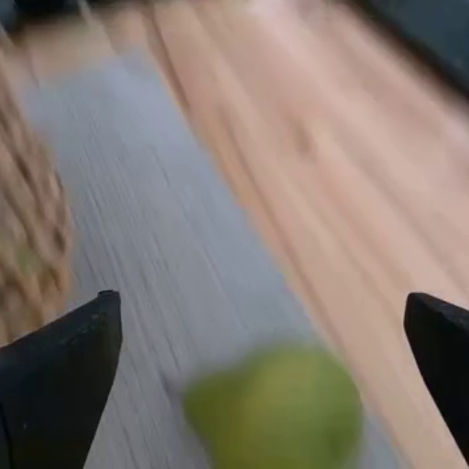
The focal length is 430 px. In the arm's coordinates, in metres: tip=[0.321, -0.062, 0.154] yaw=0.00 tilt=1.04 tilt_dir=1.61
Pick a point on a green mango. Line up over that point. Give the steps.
Green mango: at (273, 409)
Spot straight below the gripper: (271, 412)
Error right in the picture ≈ 0.001 m
Error up in the picture ≈ 0.001 m
Picture right, in the arm's axes = (cos(yaw), sin(yaw)) = (cos(0.00), sin(0.00)) = (1.000, 0.000)
Picture up, in the arm's axes = (-sin(yaw), cos(yaw)) = (0.000, 1.000)
Move = error right · picture right + error up · picture up = 0.001 · (1.000, 0.000) + 0.001 · (0.000, 1.000) = (0.001, 0.001) m
Target = tip + move = (0.321, -0.062) + (0.001, 0.001) = (0.322, -0.061) m
Distance to move = √(0.001² + 0.001²) = 0.001 m
Already lined up (within 0.02 m)? 0.001 < 0.02, so yes
